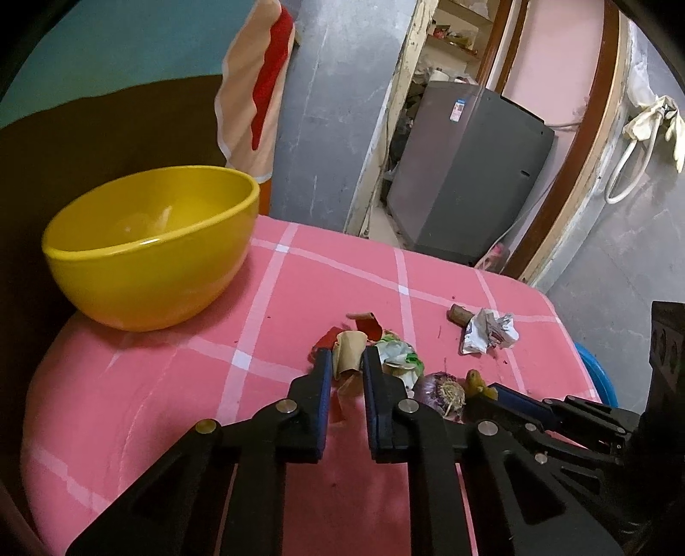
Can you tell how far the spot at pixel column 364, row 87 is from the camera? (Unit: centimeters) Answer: 42.0
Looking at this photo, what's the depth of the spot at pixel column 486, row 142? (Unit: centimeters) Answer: 79.2
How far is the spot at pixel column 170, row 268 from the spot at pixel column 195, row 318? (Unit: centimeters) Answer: 5.6
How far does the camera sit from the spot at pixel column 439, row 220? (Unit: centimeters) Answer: 104.2
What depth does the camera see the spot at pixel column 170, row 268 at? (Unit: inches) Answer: 3.4
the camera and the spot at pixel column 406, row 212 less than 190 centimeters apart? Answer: Yep
